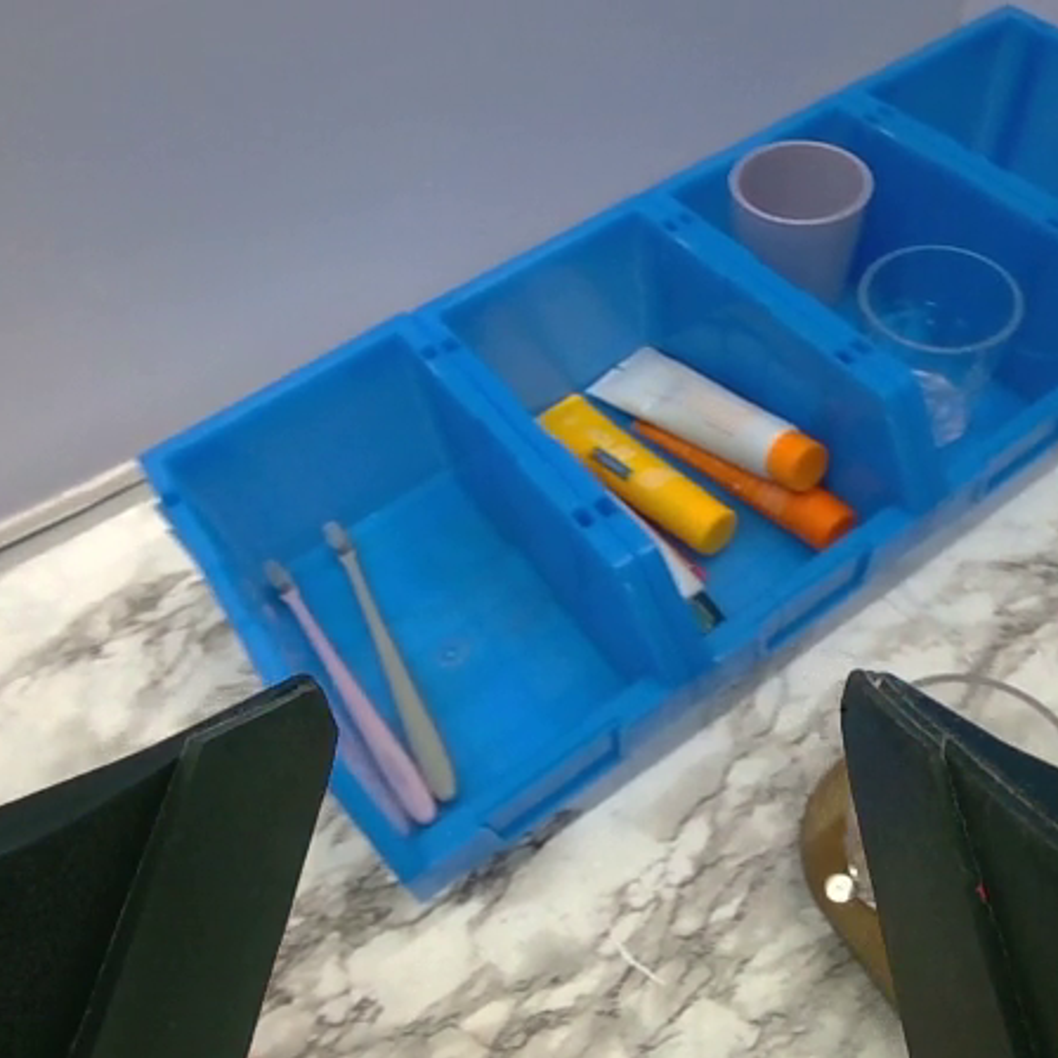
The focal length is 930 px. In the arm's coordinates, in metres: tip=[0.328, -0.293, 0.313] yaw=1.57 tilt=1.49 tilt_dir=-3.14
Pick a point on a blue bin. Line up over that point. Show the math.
Blue bin: at (560, 660)
Going straight down, the gripper lands at: (657, 1028)
Gap right in the picture ≈ -0.046 m
Gap up in the picture ≈ 0.175 m
Picture right, in the arm's axes = (cos(yaw), sin(yaw)) = (cos(1.57), sin(1.57)) = (0.001, 1.000)
Picture up, in the arm's axes = (-sin(yaw), cos(yaw)) = (-1.000, 0.001)
Move = gap right × picture right + gap up × picture up = -0.046 × (0.001, 1.000) + 0.175 × (-1.000, 0.001) = (-0.175, -0.046) m
Goal = tip + move = (0.328, -0.293) + (-0.175, -0.046) = (0.153, -0.339) m
Length of the move = √((-0.175)² + (-0.046)²) = 0.181 m
Lined up already (within 0.02 m)? 0.181 ≥ 0.02, so no
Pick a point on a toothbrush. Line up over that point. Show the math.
Toothbrush: at (423, 742)
Going straight down, the gripper lands at: (657, 1028)
Gap right in the picture ≈ -0.111 m
Gap up in the picture ≈ 0.128 m
Picture right, in the arm's axes = (cos(yaw), sin(yaw)) = (cos(1.57), sin(1.57)) = (0.001, 1.000)
Picture up, in the arm's axes = (-sin(yaw), cos(yaw)) = (-1.000, 0.001)
Move = gap right × picture right + gap up × picture up = -0.111 × (0.001, 1.000) + 0.128 × (-1.000, 0.001) = (-0.128, -0.111) m
Goal = tip + move = (0.328, -0.293) + (-0.128, -0.111) = (0.200, -0.404) m
Length of the move = √((-0.128)² + (-0.111)²) = 0.169 m
Lined up already (within 0.02 m)? 0.169 ≥ 0.02, so no
